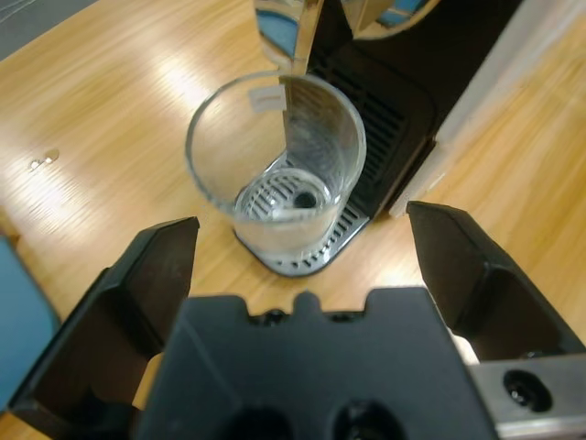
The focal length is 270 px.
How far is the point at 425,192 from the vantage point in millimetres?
218

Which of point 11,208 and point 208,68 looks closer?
point 11,208

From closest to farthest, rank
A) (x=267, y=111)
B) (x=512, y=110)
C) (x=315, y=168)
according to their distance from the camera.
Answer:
(x=267, y=111) < (x=315, y=168) < (x=512, y=110)

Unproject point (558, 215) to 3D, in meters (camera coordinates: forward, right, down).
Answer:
(0.213, 0.206, -0.017)

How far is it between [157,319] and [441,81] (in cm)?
11.6

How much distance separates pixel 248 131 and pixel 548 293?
0.235 m

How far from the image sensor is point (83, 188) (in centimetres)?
22.4

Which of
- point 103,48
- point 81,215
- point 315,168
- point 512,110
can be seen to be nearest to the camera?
point 315,168

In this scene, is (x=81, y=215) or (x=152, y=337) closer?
(x=152, y=337)

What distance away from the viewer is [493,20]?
0.063 metres

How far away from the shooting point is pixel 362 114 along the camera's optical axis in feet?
0.394

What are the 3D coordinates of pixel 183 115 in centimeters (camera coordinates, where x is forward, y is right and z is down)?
(24.7, -10.5, -11.2)

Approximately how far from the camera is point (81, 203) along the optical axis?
220 mm

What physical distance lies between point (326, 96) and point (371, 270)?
126 mm

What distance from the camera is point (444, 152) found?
128 millimetres

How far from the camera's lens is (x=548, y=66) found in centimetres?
26.6

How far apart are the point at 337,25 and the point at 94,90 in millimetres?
278

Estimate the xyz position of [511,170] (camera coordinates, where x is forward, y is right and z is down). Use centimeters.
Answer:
(22.6, 17.8, -5.6)

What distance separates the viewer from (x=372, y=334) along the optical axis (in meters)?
0.049

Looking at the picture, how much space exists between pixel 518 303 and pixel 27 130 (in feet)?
1.223

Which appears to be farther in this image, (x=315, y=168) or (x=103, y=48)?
(x=103, y=48)

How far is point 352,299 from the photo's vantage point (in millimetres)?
194

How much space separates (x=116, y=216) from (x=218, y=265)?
0.307 ft
